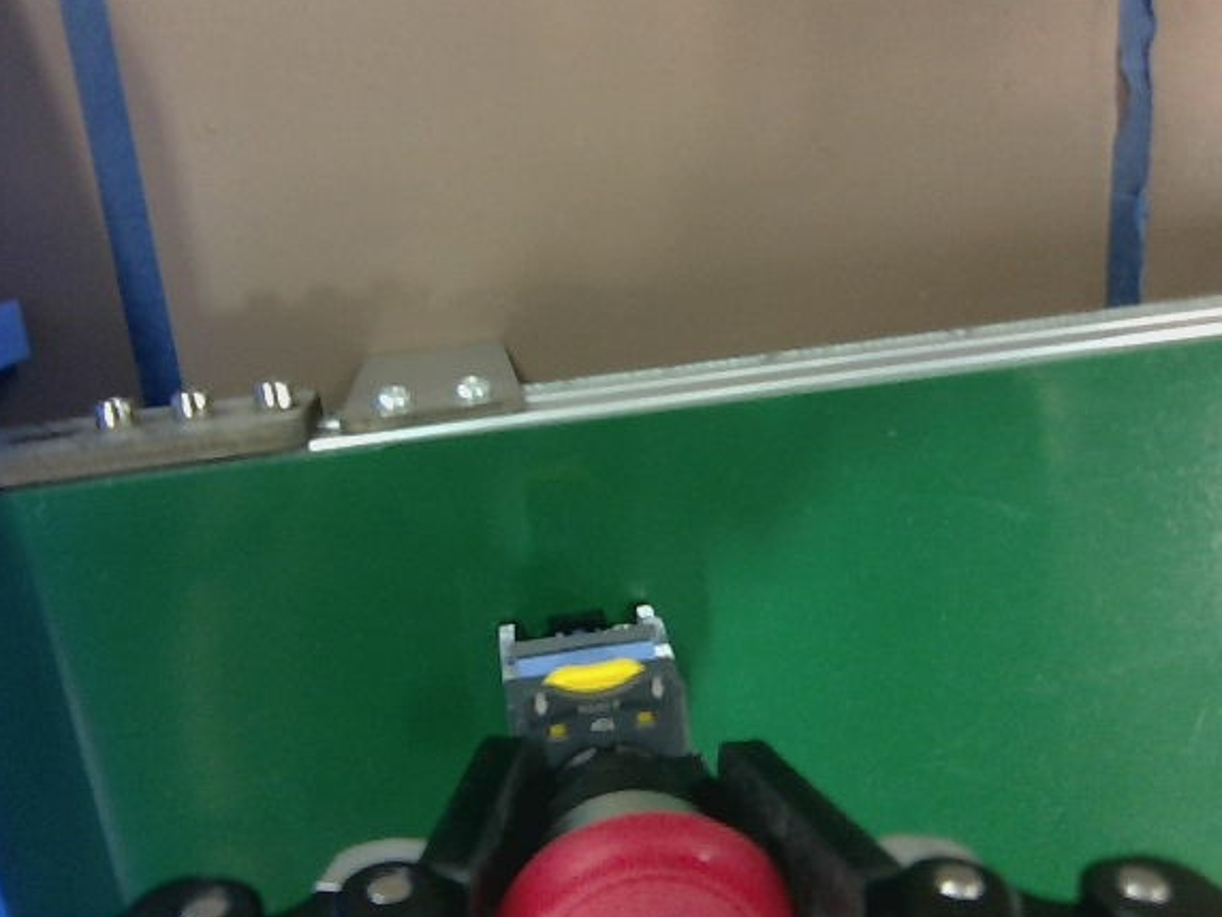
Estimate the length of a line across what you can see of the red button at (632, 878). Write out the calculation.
Physical size ≈ 3.1 cm
Opposite edges: (518, 878), (780, 878)
Apparent size = 780 − 518 = 262 px
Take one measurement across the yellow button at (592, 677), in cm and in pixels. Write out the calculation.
Physical size ≈ 1.6 cm
Opposite edges: (546, 685), (643, 670)
Apparent size = √((643 − 546)² + (685 − 670)²) = 98 px
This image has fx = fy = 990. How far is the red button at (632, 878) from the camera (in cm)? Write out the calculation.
Depth = focal length × physical size / apparent size = 990 × 3.1 / 262 = 11.7 cm
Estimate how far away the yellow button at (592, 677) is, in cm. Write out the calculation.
Depth = focal length × physical size / apparent size = 990 × 1.6 / 98 = 16.2 cm
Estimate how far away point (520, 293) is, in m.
0.244
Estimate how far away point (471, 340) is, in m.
0.246
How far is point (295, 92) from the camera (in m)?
0.228
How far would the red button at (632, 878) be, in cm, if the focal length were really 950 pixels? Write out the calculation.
Depth = focal length × physical size / apparent size = 950 × 3.1 / 262 = 11.2 cm
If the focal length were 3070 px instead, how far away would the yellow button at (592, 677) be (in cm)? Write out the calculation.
Depth = focal length × physical size / apparent size = 3070 × 1.6 / 98 = 50.1 cm
